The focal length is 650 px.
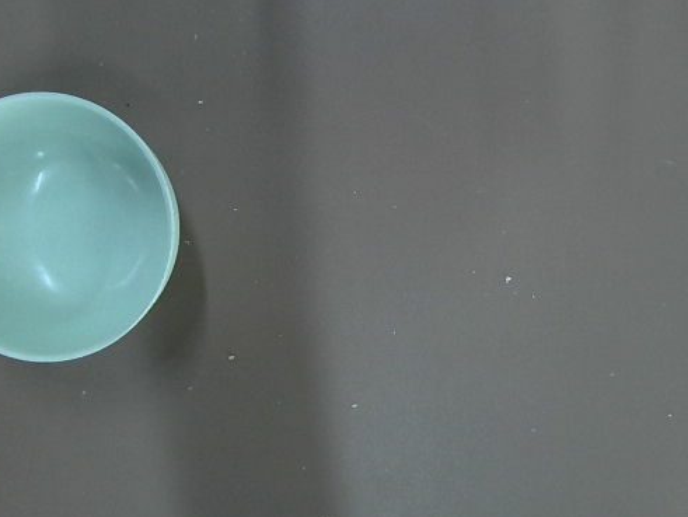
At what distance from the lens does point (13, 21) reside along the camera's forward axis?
377 millimetres

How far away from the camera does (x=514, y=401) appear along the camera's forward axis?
0.37 m

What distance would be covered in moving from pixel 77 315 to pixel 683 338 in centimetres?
34.2

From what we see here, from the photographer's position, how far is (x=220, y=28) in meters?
0.37

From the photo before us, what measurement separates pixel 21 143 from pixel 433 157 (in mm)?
225

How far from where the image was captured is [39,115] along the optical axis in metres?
0.34

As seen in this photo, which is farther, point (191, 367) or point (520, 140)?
point (191, 367)

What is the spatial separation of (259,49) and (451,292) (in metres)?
0.18

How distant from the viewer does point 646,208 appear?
0.36 meters

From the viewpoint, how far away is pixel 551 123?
0.36 m

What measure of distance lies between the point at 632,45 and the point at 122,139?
0.28 metres

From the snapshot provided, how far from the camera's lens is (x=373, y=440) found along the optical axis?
0.38 meters

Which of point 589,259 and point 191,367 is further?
point 191,367

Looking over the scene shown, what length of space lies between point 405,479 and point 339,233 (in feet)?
0.49

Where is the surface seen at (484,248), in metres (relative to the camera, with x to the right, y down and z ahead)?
(0.080, -0.006, 0.367)

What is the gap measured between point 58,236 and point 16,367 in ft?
0.28

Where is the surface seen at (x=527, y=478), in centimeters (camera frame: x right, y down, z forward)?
(10.7, 12.8, 37.7)

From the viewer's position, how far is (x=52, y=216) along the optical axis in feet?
1.24

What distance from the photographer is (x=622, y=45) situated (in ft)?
1.15

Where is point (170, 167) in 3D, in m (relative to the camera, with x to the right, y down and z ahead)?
(-0.101, -0.053, 0.378)
